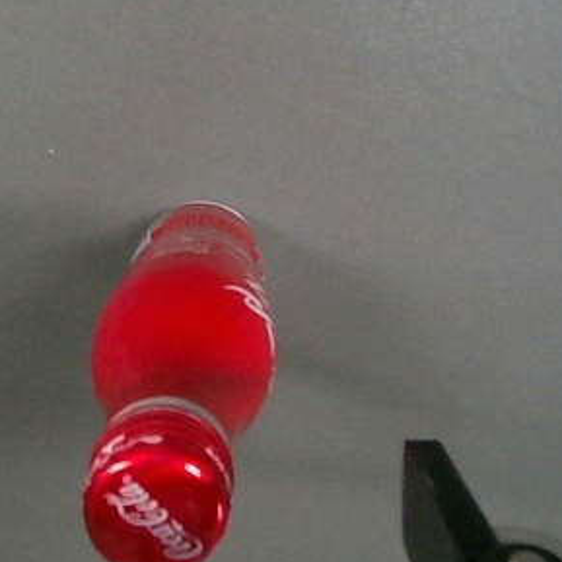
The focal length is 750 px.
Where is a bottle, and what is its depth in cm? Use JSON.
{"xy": [183, 351], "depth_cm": 17.7}
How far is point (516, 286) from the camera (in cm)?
32.2
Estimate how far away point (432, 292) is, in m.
0.322
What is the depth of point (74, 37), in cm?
30.2
